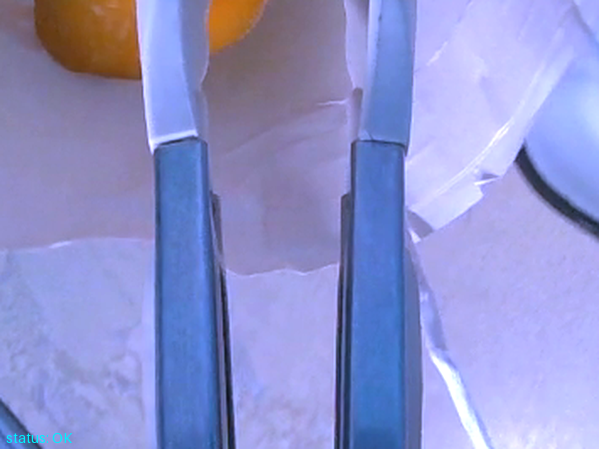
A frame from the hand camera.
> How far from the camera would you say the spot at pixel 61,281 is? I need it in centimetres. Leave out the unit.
46.9
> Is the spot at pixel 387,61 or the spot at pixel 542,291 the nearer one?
spot at pixel 387,61
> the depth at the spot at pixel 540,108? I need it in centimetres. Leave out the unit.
22.1
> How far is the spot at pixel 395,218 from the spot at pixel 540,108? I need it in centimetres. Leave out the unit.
15.8
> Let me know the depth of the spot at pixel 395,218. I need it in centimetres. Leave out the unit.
8.2
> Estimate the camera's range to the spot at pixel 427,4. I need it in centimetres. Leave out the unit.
21.5
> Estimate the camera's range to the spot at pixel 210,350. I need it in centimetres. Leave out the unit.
7.7
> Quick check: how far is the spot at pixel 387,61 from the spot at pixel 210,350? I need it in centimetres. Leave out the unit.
4.4
